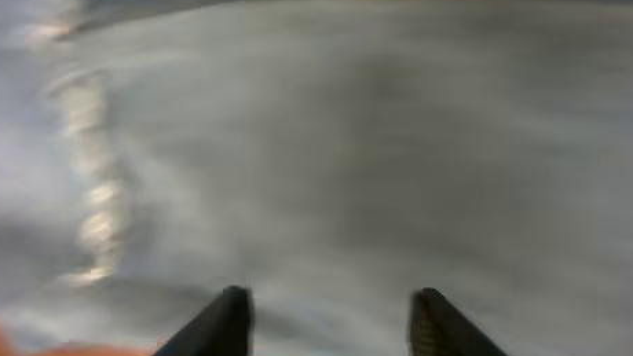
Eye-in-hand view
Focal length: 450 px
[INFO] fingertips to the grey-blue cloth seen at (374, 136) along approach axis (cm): 10.3
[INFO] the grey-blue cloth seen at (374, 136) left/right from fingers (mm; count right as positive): +19
